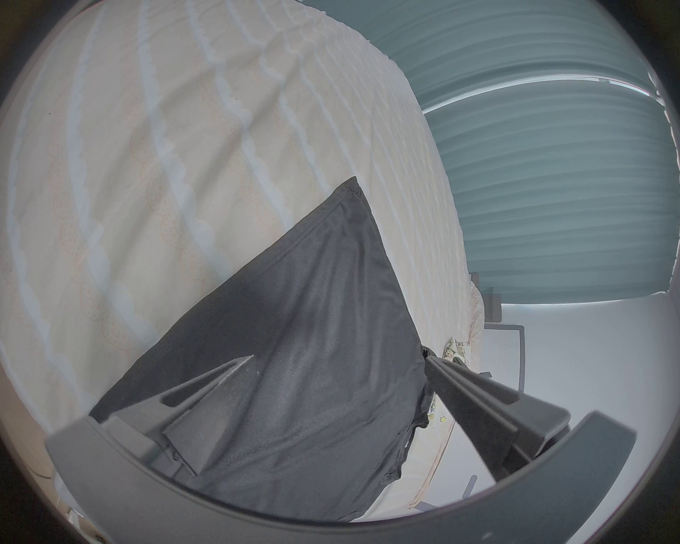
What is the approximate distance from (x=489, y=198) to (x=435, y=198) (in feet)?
3.04

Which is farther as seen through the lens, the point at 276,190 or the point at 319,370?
the point at 319,370

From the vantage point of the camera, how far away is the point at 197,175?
0.11 m

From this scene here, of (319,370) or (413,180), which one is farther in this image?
(413,180)

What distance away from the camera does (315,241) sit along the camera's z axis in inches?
7.70

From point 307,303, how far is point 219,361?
0.10 m

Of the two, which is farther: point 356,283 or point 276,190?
point 356,283

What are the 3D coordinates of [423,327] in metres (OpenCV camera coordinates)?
(0.208, 0.137, 0.424)

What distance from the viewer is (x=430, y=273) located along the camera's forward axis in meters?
0.48

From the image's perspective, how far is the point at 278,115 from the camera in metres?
0.16

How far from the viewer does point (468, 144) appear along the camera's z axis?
0.94 meters

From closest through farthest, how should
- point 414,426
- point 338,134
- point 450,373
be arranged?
1. point 450,373
2. point 338,134
3. point 414,426

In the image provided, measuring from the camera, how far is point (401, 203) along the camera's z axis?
0.37 metres

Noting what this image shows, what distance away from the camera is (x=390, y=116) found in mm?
396

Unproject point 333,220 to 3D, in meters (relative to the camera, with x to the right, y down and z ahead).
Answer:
(-0.007, -0.062, 0.215)

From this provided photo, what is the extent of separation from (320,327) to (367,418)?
0.20m

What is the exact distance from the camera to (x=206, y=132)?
11.1cm

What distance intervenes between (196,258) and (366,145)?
1.037 ft

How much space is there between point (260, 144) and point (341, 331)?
0.740 ft

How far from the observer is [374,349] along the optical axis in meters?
0.27

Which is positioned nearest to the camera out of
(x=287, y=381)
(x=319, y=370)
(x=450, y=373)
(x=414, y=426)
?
(x=450, y=373)

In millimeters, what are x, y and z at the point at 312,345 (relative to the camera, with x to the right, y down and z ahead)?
(-28, 78, 185)

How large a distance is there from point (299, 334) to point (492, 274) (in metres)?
1.88
